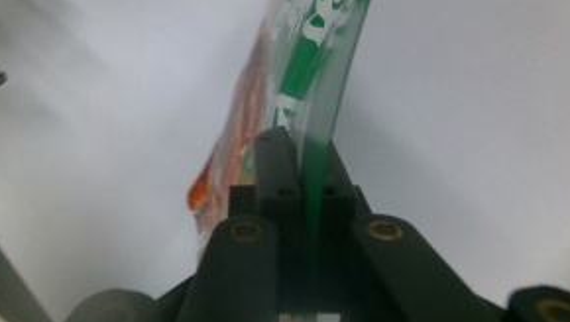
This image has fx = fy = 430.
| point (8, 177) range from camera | 0.309 metres. |
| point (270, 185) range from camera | 0.088 metres. |
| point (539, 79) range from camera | 0.254 metres. |
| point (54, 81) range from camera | 0.306 metres. |
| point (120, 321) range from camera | 0.056 metres. |
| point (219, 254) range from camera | 0.069 metres. |
